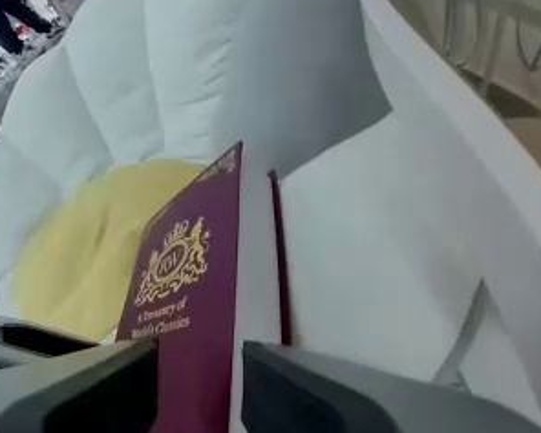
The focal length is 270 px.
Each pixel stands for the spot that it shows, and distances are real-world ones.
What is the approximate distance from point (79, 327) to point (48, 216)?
29.5 cm

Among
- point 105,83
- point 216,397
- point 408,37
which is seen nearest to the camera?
point 408,37

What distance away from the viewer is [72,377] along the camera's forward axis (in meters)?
0.06

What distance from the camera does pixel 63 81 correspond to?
444 millimetres

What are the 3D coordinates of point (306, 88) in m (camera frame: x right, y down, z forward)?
(0.037, -0.119, 0.248)

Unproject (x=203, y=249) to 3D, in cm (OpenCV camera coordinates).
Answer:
(-4.0, 2.0, 16.1)

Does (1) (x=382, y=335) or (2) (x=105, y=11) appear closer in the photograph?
(1) (x=382, y=335)

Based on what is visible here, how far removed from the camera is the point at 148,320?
0.16 meters

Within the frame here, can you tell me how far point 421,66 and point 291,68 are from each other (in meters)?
0.21

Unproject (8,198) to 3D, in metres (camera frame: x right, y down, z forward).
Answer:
(-0.560, -0.037, 0.427)

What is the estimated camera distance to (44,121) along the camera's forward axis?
45.2 cm

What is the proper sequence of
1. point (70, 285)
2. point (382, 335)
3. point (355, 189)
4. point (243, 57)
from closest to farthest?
point (382, 335), point (355, 189), point (243, 57), point (70, 285)

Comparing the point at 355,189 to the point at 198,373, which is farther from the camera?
the point at 355,189

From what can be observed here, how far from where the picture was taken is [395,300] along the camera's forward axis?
154mm

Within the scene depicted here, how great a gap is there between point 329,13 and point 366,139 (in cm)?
13.1

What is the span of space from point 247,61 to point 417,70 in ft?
0.93

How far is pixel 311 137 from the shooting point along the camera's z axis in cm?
24.5

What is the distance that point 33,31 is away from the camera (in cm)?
160.5

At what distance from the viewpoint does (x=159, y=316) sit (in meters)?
0.15

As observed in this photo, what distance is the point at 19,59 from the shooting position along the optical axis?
1557 mm

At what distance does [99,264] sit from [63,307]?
9.4 centimetres

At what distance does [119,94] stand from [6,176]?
1.097 ft

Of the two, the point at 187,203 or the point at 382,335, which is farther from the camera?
the point at 187,203
